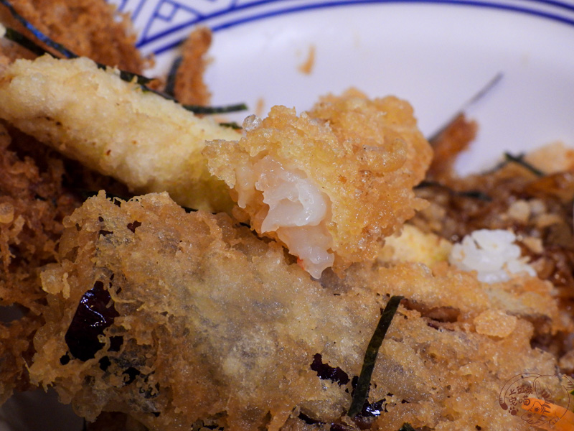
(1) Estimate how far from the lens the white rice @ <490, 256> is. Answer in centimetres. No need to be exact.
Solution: 17 cm
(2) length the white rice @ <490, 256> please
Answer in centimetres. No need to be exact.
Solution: 2 cm
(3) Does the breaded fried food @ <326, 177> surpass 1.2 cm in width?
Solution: Yes
